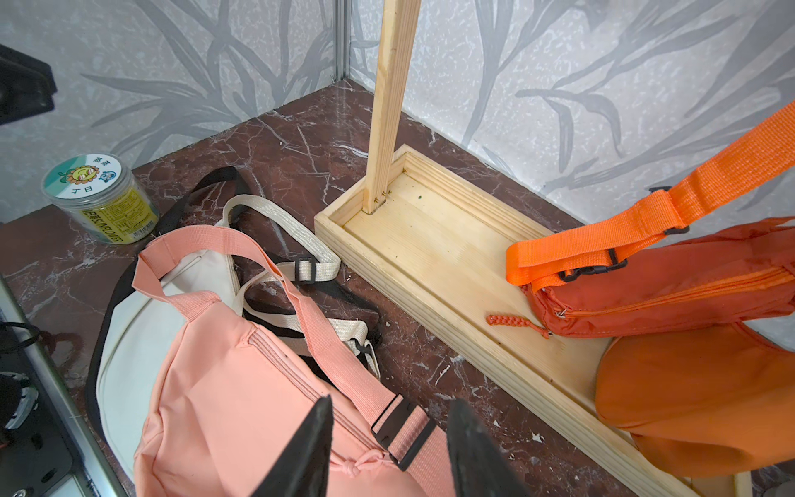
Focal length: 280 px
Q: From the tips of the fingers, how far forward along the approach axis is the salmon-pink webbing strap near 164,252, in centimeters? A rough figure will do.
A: about 22 centimeters
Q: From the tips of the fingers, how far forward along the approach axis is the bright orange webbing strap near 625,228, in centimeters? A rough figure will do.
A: about 20 centimeters
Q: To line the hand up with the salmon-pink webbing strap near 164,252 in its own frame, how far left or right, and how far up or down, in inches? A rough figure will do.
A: 10 inches left, 2 inches down
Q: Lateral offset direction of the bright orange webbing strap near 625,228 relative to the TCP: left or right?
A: right
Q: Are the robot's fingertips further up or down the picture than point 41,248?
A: down
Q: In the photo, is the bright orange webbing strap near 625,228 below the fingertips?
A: no
